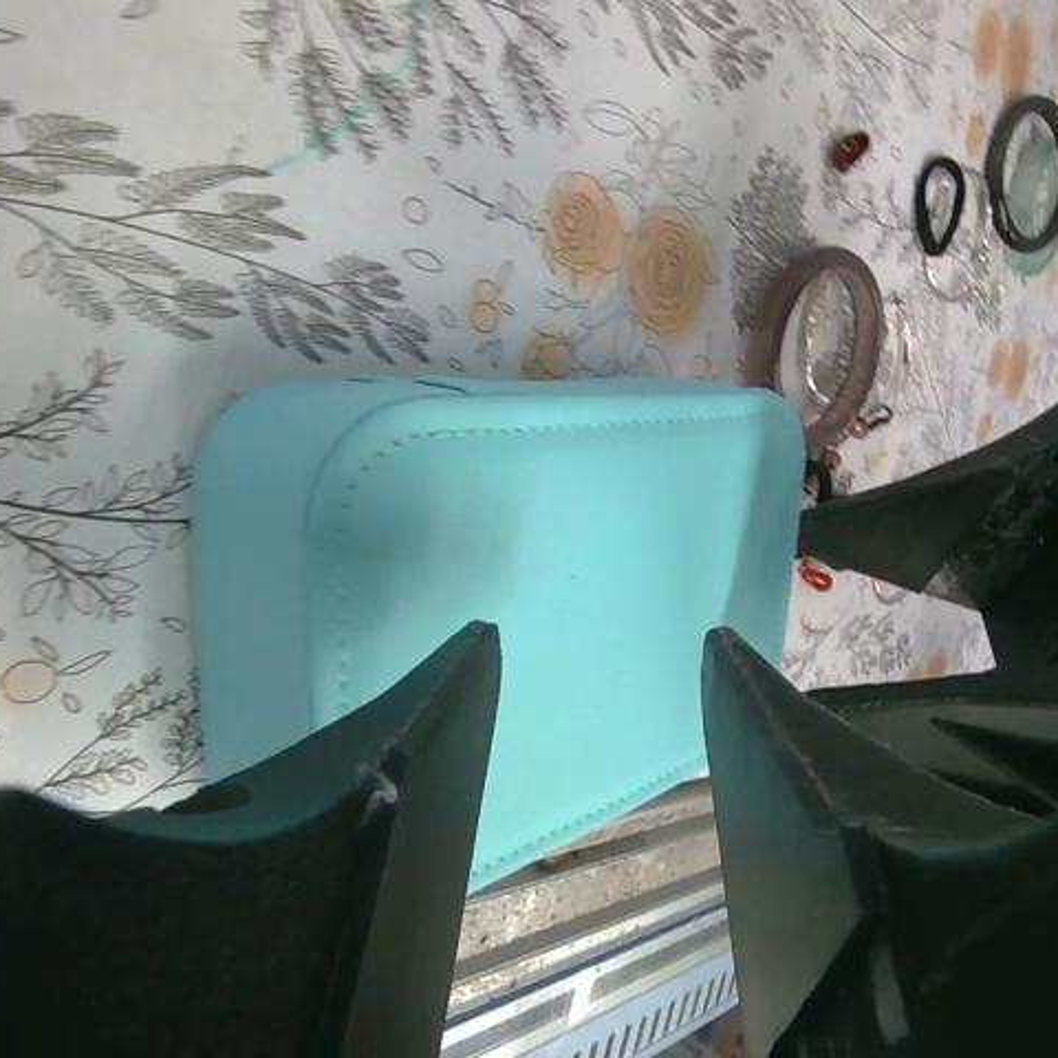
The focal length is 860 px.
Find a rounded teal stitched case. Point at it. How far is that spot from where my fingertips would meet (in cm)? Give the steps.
Where the fingertips would meet: at (588, 648), depth ≈ 14.9 cm
Rounded teal stitched case: at (609, 519), depth ≈ 19.1 cm
Ahead = object depth - fingertip depth = 19.1 - 14.9 = 4.2 cm
Right of the fingertips ≈ 0.4 cm
Down from the fingertips ≈ -2.4 cm
Distance = sqrt(ahead^2 + right^2 + down^2) = sqrt(4.2^2 + 0.4^2 + (-2.4)^2) = 4.9 cm
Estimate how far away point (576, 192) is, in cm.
23.4
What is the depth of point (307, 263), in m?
0.183
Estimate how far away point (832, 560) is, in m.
0.291
